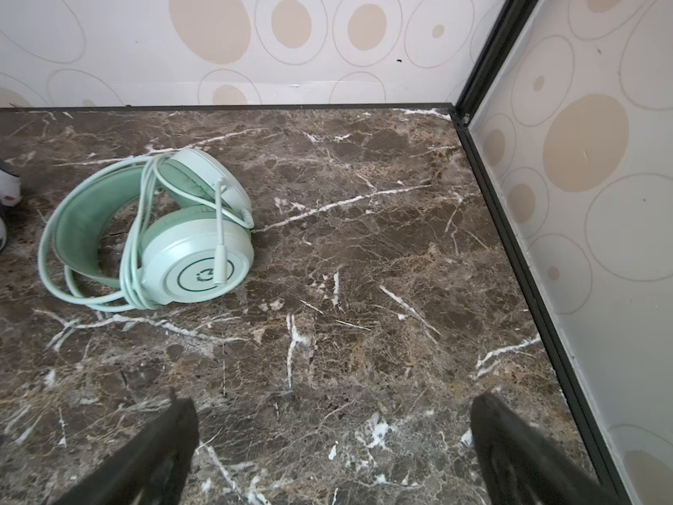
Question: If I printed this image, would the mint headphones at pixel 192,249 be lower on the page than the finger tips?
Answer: No.

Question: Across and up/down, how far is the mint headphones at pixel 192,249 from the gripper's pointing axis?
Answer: The gripper should go 4.8 in to the left and 0.9 in down.

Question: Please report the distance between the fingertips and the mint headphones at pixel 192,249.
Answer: Distance is 7.9 in.

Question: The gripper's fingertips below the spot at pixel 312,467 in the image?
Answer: No.

